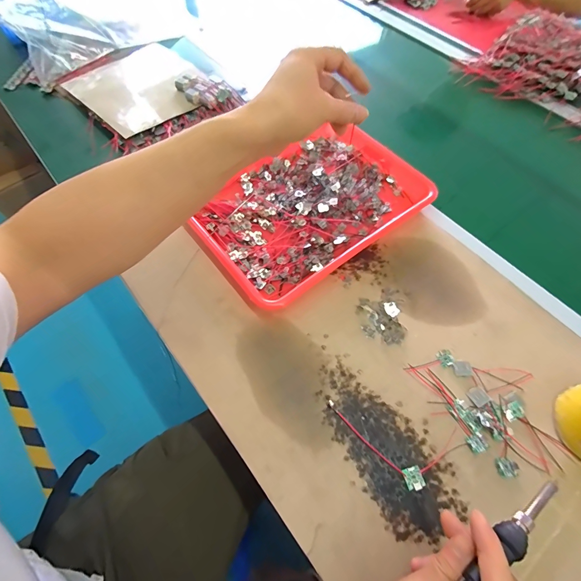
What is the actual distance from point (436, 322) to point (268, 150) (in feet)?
0.954

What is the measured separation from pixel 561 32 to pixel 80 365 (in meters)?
1.611

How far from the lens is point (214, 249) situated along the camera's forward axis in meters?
0.416

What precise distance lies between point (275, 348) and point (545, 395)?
0.316m

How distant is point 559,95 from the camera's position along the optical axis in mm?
676

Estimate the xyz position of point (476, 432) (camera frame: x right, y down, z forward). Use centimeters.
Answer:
(20.0, 15.3, 35.3)

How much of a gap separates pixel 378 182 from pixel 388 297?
0.688ft

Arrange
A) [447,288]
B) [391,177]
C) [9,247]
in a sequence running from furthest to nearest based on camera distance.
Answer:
[391,177] > [447,288] > [9,247]

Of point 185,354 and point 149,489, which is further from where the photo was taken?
point 149,489

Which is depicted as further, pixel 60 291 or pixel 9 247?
pixel 60 291

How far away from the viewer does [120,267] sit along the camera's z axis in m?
0.340

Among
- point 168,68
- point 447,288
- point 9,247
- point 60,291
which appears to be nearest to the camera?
point 9,247

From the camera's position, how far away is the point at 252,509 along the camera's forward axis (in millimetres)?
479

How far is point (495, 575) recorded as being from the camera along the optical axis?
0.704 feet

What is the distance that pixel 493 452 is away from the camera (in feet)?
1.130

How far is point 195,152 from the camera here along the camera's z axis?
303 millimetres

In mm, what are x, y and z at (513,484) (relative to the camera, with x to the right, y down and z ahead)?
(221, 192, 326)

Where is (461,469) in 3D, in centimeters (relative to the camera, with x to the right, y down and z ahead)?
(17.6, 18.4, 33.8)

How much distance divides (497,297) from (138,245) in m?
0.449

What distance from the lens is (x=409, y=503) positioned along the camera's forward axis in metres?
0.323

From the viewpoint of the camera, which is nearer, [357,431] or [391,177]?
[357,431]

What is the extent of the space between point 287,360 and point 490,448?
23.5 cm

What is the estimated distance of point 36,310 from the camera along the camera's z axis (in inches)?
11.93
